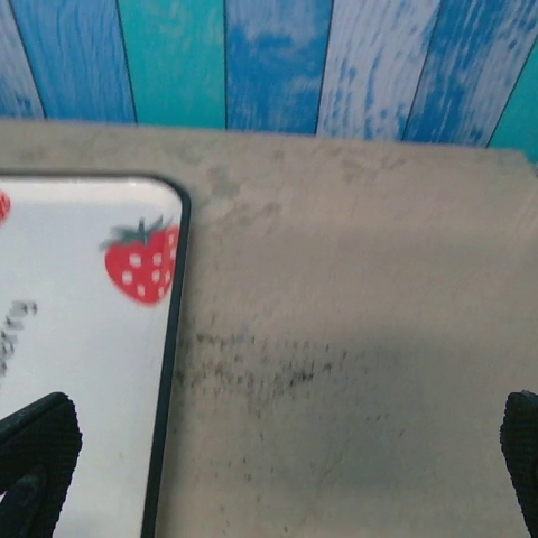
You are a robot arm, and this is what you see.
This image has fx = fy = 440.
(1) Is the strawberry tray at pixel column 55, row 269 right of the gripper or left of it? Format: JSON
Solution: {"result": "left"}
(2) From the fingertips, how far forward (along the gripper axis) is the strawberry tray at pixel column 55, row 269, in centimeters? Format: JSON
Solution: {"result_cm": 19.7}
